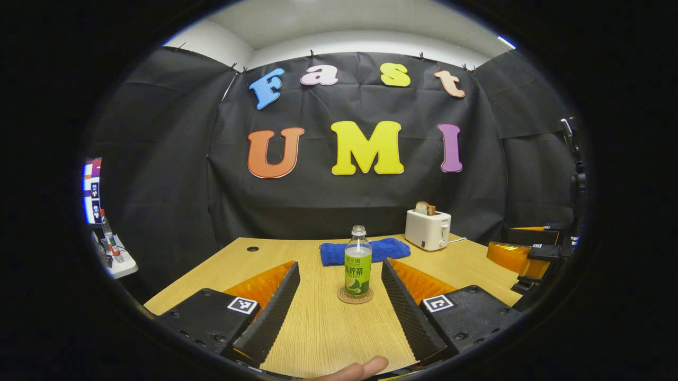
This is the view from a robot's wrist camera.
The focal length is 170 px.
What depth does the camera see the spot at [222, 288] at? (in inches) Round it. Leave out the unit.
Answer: 12
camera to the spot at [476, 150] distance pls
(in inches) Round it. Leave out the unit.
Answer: 26
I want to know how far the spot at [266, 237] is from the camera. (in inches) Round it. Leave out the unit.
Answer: 30
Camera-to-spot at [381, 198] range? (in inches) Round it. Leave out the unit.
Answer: 29
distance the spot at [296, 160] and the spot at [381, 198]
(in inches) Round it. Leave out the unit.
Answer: 17
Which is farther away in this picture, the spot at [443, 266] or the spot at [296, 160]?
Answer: spot at [296, 160]
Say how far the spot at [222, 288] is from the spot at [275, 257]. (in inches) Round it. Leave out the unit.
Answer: 10
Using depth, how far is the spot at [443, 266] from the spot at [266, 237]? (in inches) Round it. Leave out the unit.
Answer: 30
